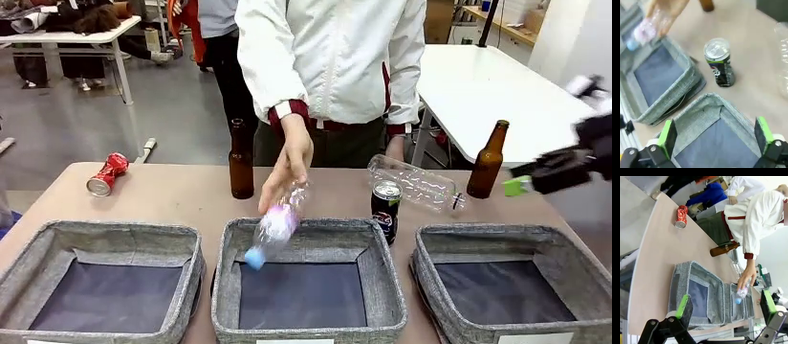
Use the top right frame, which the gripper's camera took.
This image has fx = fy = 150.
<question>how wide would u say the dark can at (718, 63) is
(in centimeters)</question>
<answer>4.7 centimeters</answer>
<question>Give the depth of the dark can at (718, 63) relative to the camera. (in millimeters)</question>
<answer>305 millimeters</answer>
